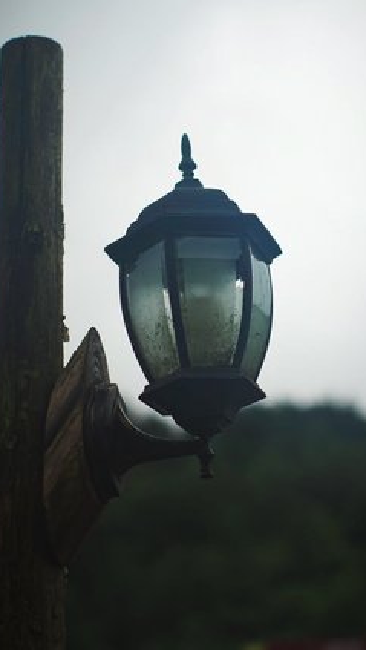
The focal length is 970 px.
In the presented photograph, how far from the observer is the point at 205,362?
9.55ft

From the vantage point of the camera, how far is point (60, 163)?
2.99 m

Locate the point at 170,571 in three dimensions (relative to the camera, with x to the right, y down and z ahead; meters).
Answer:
(-0.90, 18.15, 72.41)

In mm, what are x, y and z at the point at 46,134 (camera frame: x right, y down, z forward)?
(-422, -590, 2965)

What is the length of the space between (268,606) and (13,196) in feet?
235

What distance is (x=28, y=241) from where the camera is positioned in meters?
2.87

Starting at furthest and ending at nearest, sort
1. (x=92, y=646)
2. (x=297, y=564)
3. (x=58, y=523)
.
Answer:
(x=297, y=564), (x=92, y=646), (x=58, y=523)

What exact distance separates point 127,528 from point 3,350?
7497 centimetres

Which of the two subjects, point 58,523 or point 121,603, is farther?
point 121,603

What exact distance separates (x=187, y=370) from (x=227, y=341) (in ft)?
0.53

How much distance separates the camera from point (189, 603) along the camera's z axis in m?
71.4

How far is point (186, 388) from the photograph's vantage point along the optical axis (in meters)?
2.88

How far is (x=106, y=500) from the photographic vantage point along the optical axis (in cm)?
269

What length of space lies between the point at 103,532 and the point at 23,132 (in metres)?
71.1

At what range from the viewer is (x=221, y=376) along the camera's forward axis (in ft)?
9.46

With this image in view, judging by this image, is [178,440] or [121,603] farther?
[121,603]

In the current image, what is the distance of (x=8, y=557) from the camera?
263cm

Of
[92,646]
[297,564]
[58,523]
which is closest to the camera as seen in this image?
[58,523]

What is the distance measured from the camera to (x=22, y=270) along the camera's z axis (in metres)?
2.84

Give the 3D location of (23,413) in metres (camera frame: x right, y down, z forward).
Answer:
(-0.45, 0.25, 2.74)

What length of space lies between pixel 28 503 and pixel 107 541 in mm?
72170

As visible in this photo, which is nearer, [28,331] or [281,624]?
[28,331]

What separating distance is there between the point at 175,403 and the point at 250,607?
71474 mm
